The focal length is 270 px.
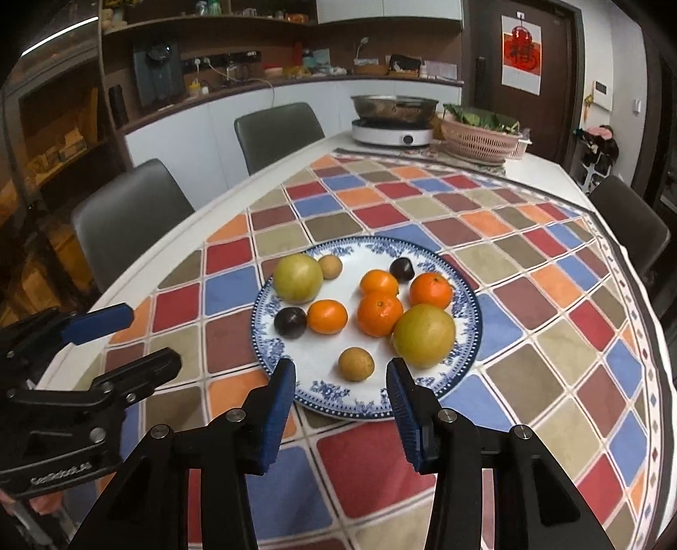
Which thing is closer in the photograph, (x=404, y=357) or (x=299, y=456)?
(x=299, y=456)

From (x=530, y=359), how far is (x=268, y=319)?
25.6cm

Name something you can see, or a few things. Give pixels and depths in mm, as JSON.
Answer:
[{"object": "blue-and-white plate", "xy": [403, 383], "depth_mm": 96}, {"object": "steel pot", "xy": [394, 117], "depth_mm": 621}]

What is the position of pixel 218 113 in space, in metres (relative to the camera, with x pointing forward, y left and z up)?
(0.899, 0.507, 0.693)

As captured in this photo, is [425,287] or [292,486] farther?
[425,287]

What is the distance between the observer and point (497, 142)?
1.672 ft

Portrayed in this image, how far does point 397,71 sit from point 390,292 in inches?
76.89

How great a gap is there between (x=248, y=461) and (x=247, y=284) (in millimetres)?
254

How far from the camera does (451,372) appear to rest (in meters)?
0.185

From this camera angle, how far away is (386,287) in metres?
0.241

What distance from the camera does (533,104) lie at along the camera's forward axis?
4.475 ft

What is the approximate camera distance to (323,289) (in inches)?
10.96

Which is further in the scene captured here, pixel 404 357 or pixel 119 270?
pixel 119 270

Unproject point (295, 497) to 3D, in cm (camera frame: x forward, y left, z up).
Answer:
(13.3, 3.0, -15.1)

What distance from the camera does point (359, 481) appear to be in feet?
0.462

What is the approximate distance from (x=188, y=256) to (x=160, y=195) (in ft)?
1.665

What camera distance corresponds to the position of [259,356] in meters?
0.210

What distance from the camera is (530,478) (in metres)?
0.042
